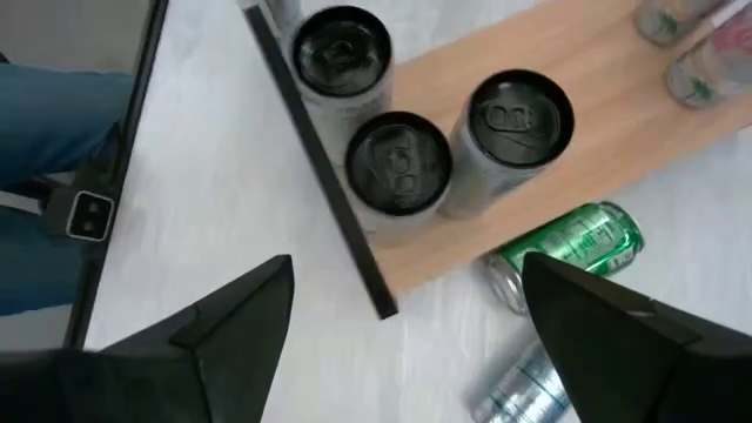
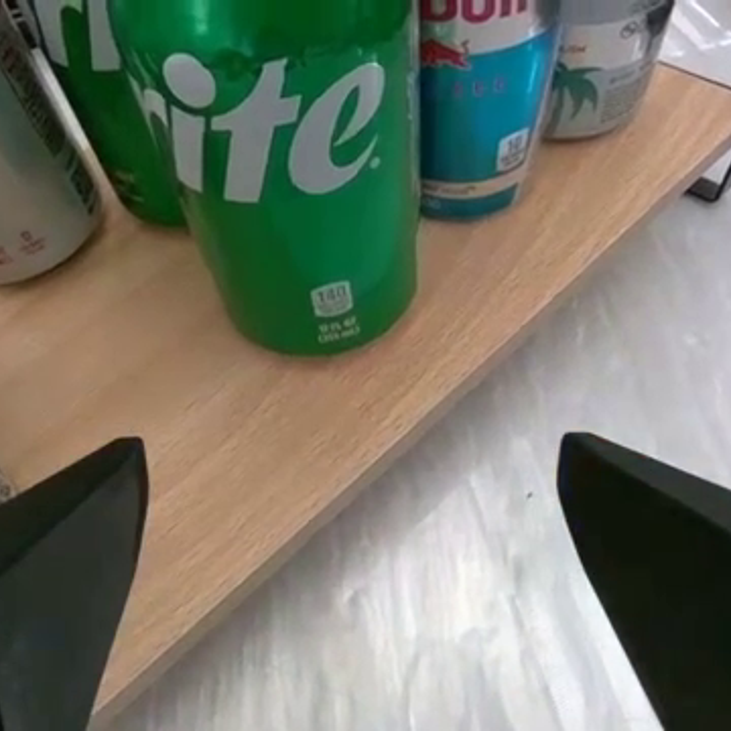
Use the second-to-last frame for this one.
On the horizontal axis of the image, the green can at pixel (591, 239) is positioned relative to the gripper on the right.
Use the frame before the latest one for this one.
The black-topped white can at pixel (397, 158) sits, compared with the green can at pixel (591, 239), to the left in the photo.
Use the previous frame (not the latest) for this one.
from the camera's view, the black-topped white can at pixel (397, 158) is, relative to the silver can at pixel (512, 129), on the left.
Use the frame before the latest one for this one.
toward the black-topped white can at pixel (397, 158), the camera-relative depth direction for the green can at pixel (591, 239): closer
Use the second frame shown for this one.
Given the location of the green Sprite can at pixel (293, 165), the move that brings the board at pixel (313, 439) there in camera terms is 0.01 metres to the left, 0.06 metres up and 0.06 metres back.
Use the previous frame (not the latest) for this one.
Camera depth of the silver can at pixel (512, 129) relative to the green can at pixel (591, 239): closer.
